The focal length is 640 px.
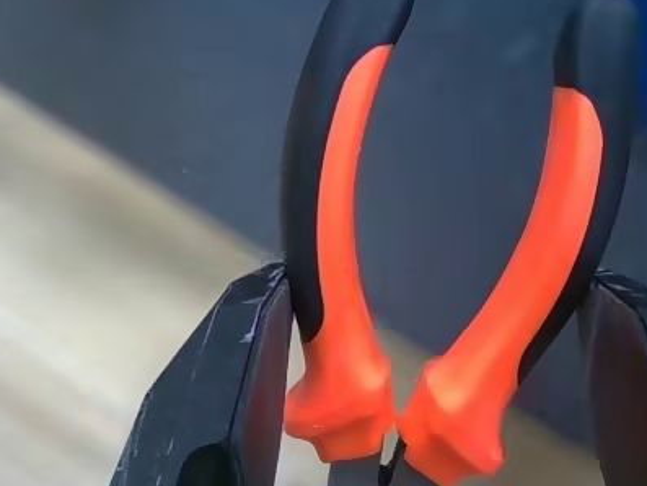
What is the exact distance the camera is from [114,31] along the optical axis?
0.285 m

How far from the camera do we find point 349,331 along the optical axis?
0.120 meters

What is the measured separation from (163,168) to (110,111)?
0.117ft

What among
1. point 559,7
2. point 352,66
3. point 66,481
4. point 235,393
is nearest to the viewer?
point 235,393

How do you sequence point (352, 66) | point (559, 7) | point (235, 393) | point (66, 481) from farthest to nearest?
point (66, 481) > point (559, 7) > point (352, 66) > point (235, 393)

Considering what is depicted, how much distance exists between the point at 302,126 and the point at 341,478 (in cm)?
6.7

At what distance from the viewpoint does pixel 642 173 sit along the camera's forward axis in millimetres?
202

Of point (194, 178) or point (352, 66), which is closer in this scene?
point (352, 66)

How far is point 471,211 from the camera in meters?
0.246

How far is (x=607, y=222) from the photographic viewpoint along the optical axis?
0.382 feet

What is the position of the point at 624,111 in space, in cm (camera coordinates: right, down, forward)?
(5.4, -2.4, 11.3)

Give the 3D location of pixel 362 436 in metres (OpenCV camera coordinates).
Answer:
(0.008, 0.037, 0.123)

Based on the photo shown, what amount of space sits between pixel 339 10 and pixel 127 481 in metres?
0.082

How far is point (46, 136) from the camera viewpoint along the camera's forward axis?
1.160 ft

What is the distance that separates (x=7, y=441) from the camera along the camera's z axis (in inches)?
9.80

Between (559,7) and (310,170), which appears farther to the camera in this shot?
(559,7)

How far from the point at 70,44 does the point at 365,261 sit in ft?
0.542

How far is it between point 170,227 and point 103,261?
0.122ft

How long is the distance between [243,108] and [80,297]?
112 mm

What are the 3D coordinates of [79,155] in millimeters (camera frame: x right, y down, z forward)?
(-127, -46, 350)

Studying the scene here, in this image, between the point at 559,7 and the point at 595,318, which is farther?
the point at 559,7

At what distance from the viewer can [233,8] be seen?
248 millimetres

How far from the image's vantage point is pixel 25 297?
290 mm
